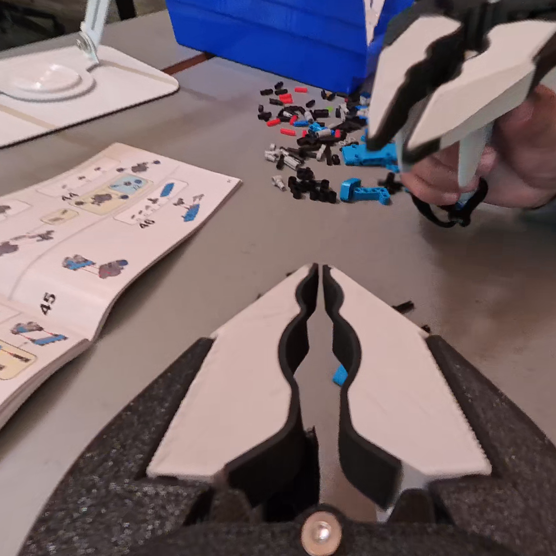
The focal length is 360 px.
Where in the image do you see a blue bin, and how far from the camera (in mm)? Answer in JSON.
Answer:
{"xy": [269, 13], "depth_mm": 452}

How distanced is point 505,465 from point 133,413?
0.239 feet

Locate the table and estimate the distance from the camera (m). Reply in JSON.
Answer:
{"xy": [477, 290], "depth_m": 0.250}

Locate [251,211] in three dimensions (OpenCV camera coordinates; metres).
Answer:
(-0.019, -0.052, 0.306)

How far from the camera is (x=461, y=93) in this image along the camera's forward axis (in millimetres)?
129

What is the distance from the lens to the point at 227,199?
316 mm

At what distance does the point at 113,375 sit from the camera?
0.676ft

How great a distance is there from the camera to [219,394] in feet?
0.26

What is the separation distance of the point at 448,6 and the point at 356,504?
0.25 metres

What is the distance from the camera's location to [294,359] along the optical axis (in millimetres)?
101

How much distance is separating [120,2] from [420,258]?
2.41 metres

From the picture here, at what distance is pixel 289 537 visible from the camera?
4.9cm

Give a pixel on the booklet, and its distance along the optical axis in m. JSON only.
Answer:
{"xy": [51, 258], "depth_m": 0.244}

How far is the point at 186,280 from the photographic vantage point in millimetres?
254

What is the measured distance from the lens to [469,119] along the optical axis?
129mm

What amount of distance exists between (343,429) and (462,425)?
0.02m

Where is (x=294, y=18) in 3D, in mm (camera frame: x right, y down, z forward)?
(24, -296, 438)
